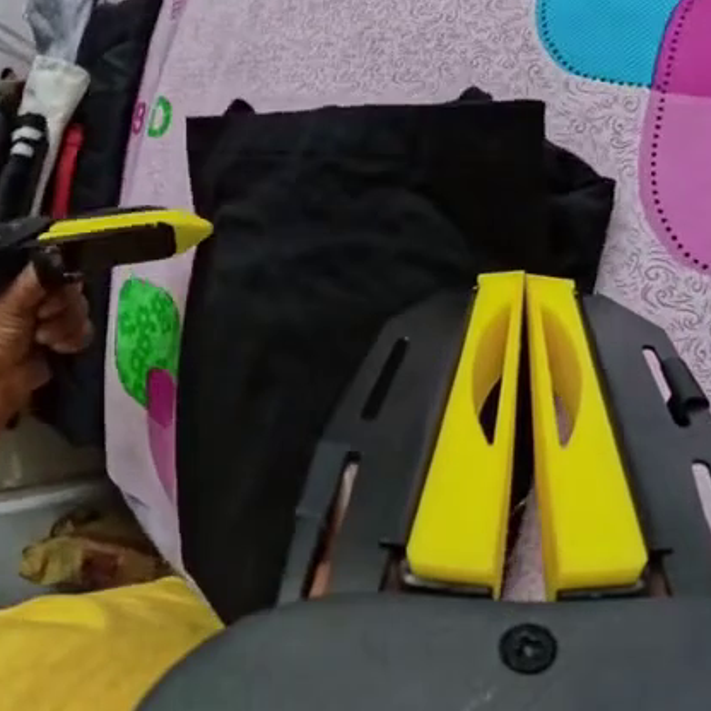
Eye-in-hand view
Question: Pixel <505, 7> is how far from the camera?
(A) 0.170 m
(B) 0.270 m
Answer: A

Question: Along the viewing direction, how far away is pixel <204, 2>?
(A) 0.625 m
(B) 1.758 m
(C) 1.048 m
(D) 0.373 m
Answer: D

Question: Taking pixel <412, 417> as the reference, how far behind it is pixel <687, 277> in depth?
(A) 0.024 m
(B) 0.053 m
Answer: B

